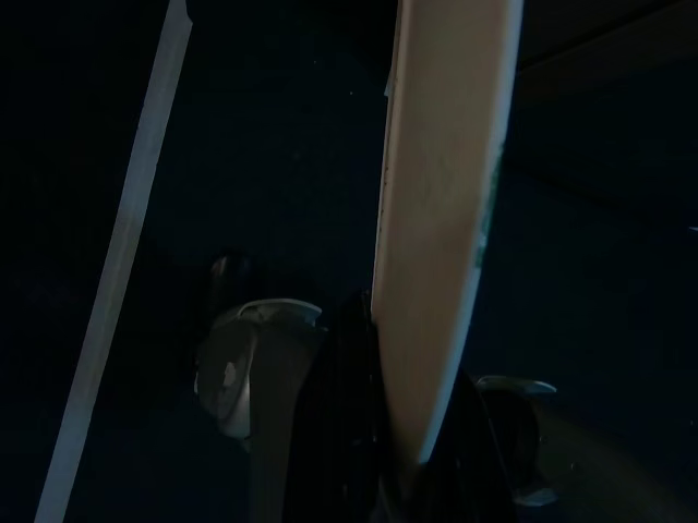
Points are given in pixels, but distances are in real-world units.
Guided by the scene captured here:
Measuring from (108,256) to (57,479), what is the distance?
0.950ft

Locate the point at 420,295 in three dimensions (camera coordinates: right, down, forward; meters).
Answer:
(0.010, 0.005, 0.064)

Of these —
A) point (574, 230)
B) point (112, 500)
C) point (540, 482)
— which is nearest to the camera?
point (540, 482)

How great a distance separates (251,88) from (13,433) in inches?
20.59

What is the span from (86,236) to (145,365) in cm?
18.1

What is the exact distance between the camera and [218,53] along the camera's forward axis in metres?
0.587

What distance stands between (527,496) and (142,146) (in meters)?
0.561

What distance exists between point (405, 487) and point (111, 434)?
0.628m

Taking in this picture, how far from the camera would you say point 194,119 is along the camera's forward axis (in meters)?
0.581

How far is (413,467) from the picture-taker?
0.067 m

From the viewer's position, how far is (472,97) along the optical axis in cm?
5.6

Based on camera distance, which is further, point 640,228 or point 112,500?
point 640,228

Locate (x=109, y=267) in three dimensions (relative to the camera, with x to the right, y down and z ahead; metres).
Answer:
(-0.314, 0.013, 0.570)

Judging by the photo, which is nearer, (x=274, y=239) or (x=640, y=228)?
(x=274, y=239)

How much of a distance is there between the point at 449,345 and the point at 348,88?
0.654m

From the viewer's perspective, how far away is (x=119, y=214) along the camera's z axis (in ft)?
1.866

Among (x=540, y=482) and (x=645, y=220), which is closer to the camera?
(x=540, y=482)

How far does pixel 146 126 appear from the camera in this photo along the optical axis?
56.4 cm

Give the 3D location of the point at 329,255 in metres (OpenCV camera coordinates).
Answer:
(-0.035, -0.004, 0.663)

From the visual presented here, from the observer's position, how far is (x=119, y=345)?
1.875 ft

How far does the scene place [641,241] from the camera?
92.7cm

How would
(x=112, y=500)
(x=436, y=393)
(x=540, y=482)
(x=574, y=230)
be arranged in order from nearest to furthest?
(x=436, y=393)
(x=540, y=482)
(x=112, y=500)
(x=574, y=230)

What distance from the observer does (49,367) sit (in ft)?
1.773
